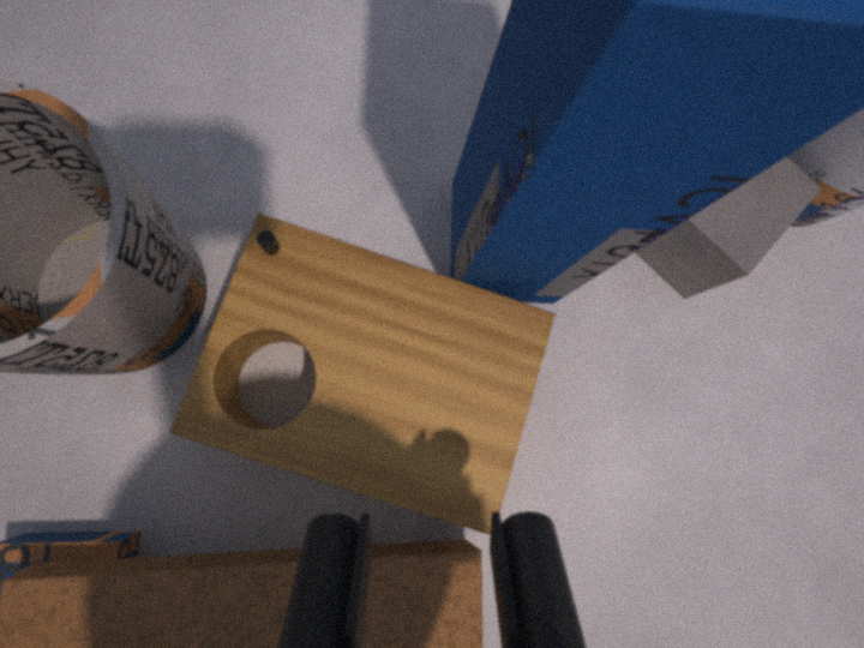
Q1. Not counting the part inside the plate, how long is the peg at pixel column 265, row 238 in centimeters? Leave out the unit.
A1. 1

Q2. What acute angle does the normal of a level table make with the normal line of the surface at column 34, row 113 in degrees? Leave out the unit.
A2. 89

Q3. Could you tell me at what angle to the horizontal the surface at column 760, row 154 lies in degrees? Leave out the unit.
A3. 90

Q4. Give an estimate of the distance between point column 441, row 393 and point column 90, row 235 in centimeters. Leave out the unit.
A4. 15

